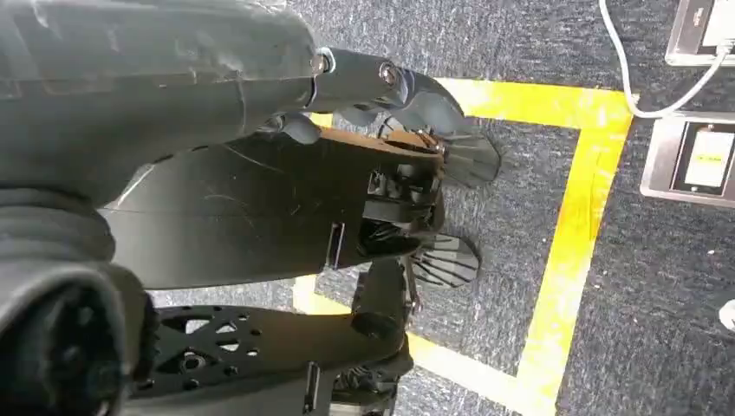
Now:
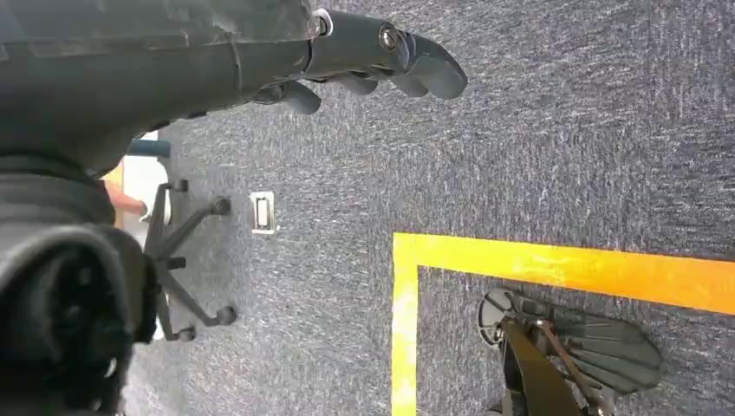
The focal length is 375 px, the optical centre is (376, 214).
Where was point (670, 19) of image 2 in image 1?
out of view
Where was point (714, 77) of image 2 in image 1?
out of view
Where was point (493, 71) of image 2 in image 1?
out of view
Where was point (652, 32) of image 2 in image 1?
out of view
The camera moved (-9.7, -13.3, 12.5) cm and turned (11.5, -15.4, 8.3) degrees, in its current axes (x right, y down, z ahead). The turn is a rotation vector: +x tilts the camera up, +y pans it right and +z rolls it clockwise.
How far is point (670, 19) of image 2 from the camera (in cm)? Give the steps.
Same point in image 1: out of view, so can't triangulate
Depth ≈ 55.2 cm
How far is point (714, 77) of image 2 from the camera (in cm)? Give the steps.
Same point in image 1: out of view, so can't triangulate
Depth ≈ 52.6 cm
